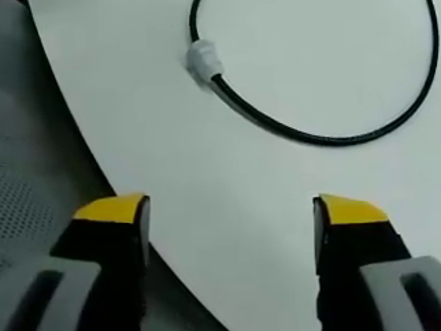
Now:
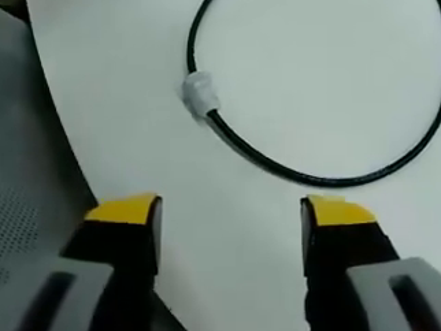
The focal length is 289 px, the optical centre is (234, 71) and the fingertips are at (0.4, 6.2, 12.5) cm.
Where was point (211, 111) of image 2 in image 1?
[215, 75]
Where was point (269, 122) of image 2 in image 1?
[269, 87]
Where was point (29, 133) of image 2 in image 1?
[28, 108]
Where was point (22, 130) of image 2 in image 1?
[21, 106]
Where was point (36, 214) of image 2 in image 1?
[32, 192]
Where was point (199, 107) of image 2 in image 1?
[203, 72]
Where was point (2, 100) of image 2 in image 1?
out of view
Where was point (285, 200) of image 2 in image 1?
[285, 161]
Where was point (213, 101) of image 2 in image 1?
[217, 66]
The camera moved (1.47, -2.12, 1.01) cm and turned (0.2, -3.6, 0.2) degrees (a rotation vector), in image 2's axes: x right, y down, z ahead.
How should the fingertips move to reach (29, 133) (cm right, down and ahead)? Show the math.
In image 1: (28, 108)
Lens distortion: too large to triangulate
Estimated depth ≈ 21.2 cm
Right of the camera ≈ -18.8 cm
Down from the camera ≈ 5.7 cm
From the fingertips = (right, down, depth) - fingertips = (-18.8, 5.7, 21.2) - (0.4, 6.2, 12.5) = (-19.2, -0.5, 8.7) cm
Would the fingertips close on that exact spot? no
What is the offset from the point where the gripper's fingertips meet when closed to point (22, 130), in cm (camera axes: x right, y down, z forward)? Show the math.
In image 1: (21, 106)
Lens distortion: too large to triangulate
Estimated depth ≈ 20.7 cm
Right of the camera ≈ -19.3 cm
Down from the camera ≈ 5.4 cm
From the fingertips = (right, down, depth) - fingertips = (-19.3, 5.4, 20.7) - (0.4, 6.2, 12.5) = (-19.7, -0.8, 8.2) cm
Would the fingertips close on that exact spot? no
